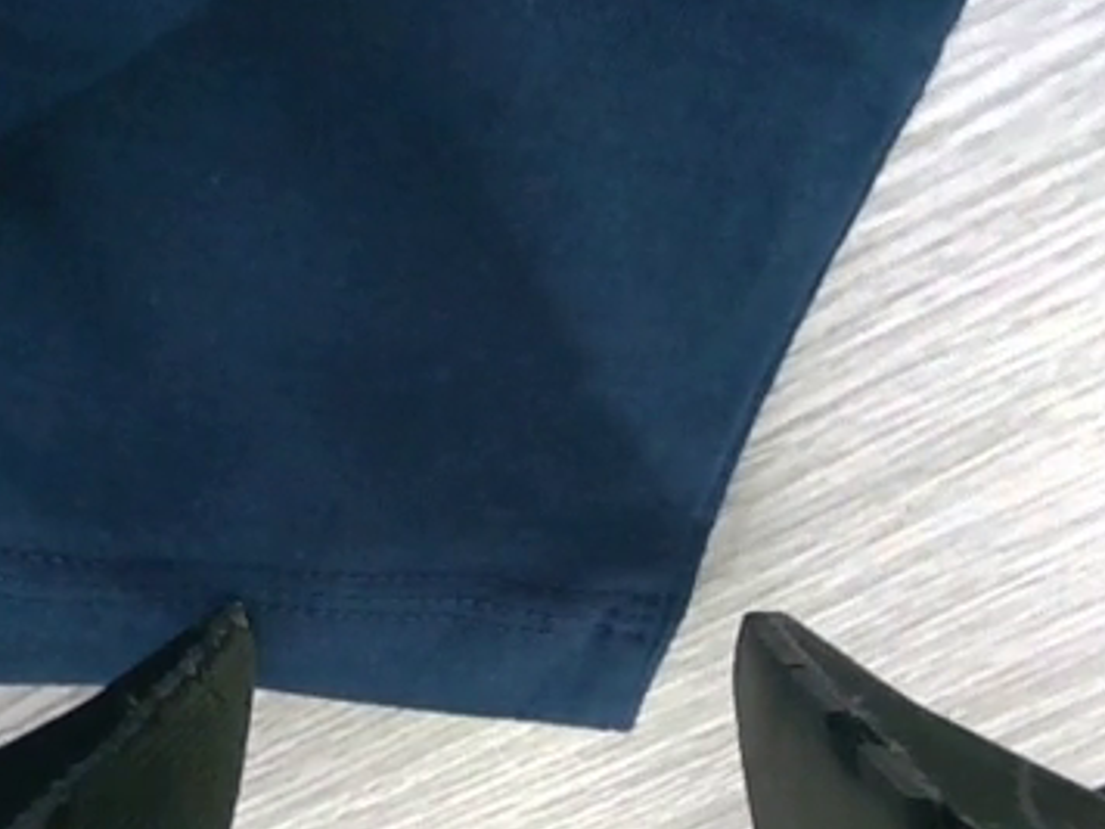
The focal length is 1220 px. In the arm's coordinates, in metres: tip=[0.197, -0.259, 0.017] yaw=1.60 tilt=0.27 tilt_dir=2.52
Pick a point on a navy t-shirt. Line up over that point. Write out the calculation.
Navy t-shirt: at (138, 175)
Spot straight below the gripper: (496, 593)
Error right in the picture ≈ -0.033 m
Error up in the picture ≈ 0.059 m
Picture right, in the arm's axes = (cos(yaw), sin(yaw)) = (cos(1.60), sin(1.60)) = (-0.029, 1.000)
Picture up, in the arm's axes = (-sin(yaw), cos(yaw)) = (-1.000, -0.029)
Move = error right * picture right + error up * picture up = -0.033 * (-0.029, 1.000) + 0.059 * (-1.000, -0.029) = (-0.058, -0.035) m
New position = tip + move = (0.197, -0.259) + (-0.058, -0.035) = (0.139, -0.294) m
Distance to move = sqrt((-0.058)^2 + (-0.035)^2) = 0.068 m
Lined up to begin with (within 0.02 m)? 0.068 >= 0.02, so no
